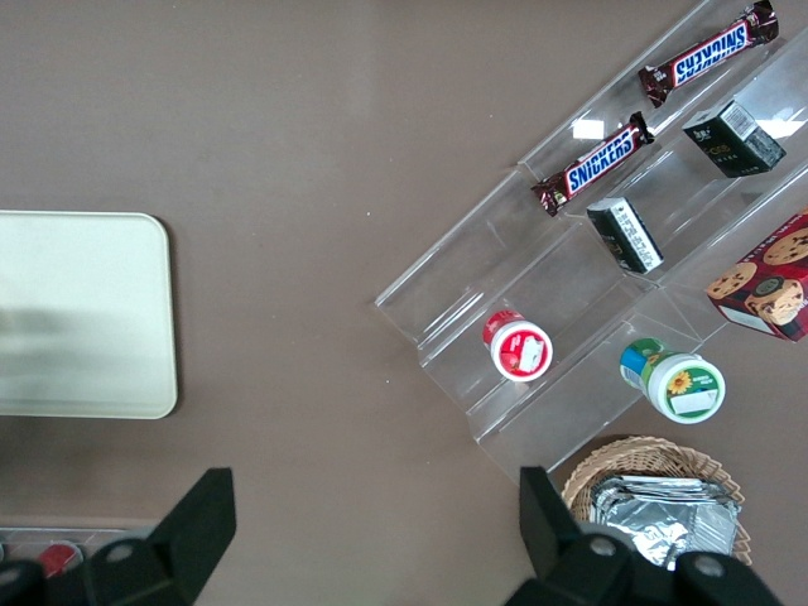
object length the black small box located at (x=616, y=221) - 7.6 cm
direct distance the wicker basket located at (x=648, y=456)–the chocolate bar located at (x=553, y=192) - 35.5 cm
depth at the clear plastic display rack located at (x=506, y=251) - 60.0 cm
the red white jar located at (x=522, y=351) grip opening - 4.6 cm
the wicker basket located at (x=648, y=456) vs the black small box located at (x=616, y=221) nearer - the black small box
